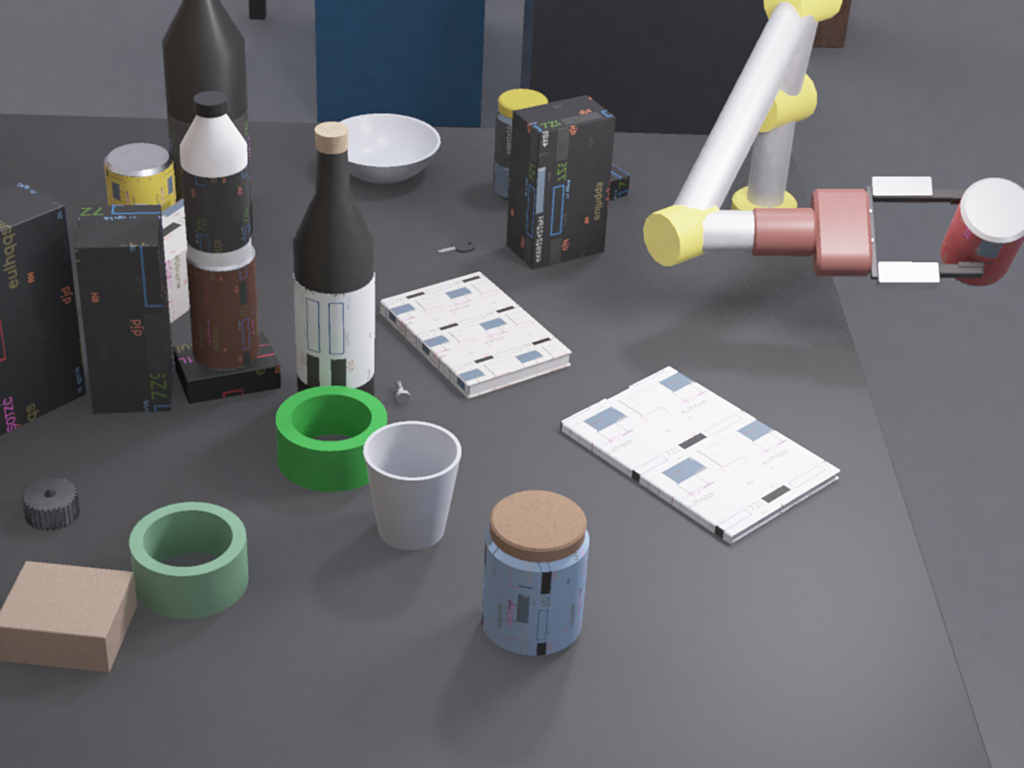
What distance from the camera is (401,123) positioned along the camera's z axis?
2.192 metres

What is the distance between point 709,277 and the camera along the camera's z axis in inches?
78.31

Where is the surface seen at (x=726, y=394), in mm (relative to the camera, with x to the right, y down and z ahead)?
(219, 11, 1800)

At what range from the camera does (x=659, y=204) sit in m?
2.124

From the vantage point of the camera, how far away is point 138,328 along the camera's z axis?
1.675 m

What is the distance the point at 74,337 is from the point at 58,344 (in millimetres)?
18

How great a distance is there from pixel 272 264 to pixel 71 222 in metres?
0.251

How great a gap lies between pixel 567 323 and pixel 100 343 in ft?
1.647

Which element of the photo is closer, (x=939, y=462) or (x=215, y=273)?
(x=215, y=273)

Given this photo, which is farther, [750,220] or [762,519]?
[750,220]

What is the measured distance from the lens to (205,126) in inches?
63.20

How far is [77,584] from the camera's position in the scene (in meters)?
1.462

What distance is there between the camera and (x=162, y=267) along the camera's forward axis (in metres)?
1.681

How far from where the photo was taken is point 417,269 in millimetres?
1976

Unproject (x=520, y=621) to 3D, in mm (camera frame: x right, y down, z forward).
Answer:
(7, 194, 1444)

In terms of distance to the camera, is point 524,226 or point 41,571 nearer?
point 41,571

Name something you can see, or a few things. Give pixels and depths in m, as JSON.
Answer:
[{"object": "bowl", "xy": [389, 147], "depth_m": 2.193}, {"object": "box", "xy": [559, 181], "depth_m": 1.936}]

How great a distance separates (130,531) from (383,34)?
2.316 metres
